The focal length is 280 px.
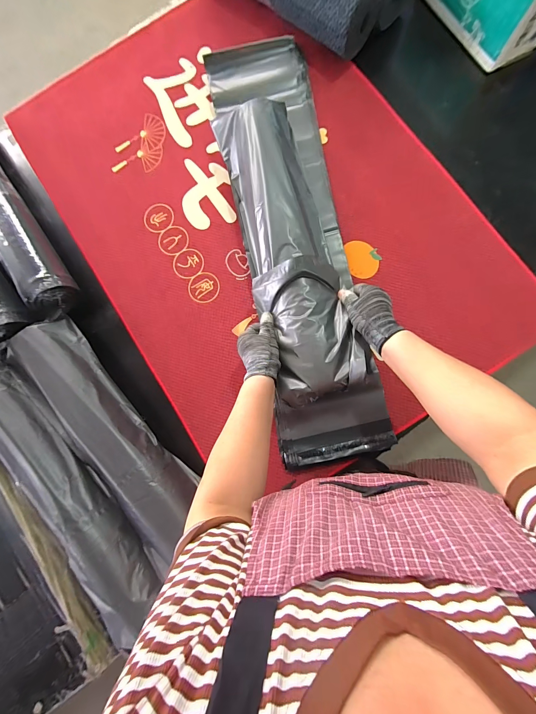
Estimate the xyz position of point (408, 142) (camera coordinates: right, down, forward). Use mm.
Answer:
(305, -464, 616)

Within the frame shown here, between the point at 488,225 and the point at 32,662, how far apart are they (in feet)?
4.003

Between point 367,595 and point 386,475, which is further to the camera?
point 386,475

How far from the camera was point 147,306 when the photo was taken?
0.638 meters

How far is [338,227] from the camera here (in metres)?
0.618

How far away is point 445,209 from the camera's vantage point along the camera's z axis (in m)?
0.585

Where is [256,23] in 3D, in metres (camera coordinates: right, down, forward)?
(-0.028, -0.787, 0.671)

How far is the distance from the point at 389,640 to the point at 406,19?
116.6cm

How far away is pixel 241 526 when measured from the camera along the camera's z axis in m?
0.339

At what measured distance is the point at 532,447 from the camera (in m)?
0.295

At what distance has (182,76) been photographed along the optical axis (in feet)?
2.206

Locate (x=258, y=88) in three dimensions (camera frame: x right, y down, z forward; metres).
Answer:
(-0.022, -0.607, 0.642)

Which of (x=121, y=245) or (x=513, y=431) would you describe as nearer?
(x=513, y=431)

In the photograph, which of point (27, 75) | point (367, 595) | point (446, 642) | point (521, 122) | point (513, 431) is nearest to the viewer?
point (446, 642)

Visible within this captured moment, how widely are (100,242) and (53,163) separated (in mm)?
218

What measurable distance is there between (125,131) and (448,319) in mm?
846

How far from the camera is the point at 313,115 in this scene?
0.641 m

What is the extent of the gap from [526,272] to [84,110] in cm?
105.8

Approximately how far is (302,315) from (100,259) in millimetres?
487

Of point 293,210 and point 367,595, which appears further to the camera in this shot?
point 293,210

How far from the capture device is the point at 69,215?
651 millimetres

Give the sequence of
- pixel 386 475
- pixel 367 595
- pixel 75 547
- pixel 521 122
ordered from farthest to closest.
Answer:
pixel 521 122, pixel 75 547, pixel 386 475, pixel 367 595

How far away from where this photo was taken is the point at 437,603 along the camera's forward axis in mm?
204
